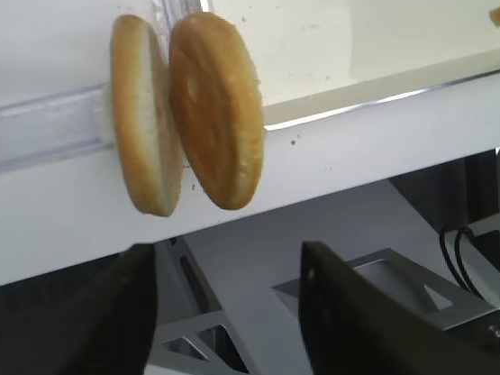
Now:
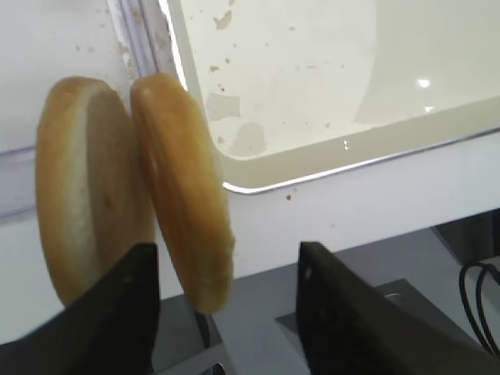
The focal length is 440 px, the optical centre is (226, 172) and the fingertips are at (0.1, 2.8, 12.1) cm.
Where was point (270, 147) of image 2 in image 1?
[279, 96]
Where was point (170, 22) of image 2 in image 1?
out of view
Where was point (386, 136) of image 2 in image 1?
[375, 86]
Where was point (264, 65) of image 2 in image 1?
[274, 24]
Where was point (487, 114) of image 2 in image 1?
[458, 66]
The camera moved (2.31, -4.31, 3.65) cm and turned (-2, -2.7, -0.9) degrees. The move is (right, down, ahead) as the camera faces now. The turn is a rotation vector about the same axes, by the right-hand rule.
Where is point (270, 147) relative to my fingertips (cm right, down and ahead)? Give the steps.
In image 1: (279, 96)
Lens distortion: small
Without the rotation = (279, 96) rotated by (2, 2.7, 0.9) degrees = (302, 81)
Disparity in y = 81 - 147 = -66 px
Pixels from centre = 81 - 172 = -91 px
Depth = (focal length * move down - pixels from centre * move ahead) / disparity = (440 * (-4.31) - (-91) * 3.65) / (-66) = (-1896.4 - (-332.15)) / (-66) = -1564.25 / (-66) = 23.7 cm
Right of the camera = (x - centre x) * depth / focal length = (270 - 226) * 23.7 / 440 = 2.4 cm
Down from the camera = (y - centre y) * depth / focal length = (147 - 172) * 23.7 / 440 = -1.3 cm
Offset = (right, down, depth) - fingertips = (2.4, -1.3, 23.7) - (0.1, 2.8, 12.1) = (2.3, -4.1, 11.6) cm
Is that point where the fingertips would close? no
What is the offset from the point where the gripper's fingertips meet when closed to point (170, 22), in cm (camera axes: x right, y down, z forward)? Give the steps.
In image 1: out of view, so can't triangulate
Estimated depth: about 18.9 cm
Right of the camera = (x - centre x) * depth / focal length = (170 - 226) * 18.9 / 440 = -2.4 cm
Down from the camera = (y - centre y) * depth / focal length = (22 - 172) * 18.9 / 440 = -6.4 cm
Offset = (right, down, depth) - fingertips = (-2.4, -6.4, 18.9) - (0.1, 2.8, 12.1) = (-2.5, -9.2, 6.8) cm
Is that point where the fingertips would close? no
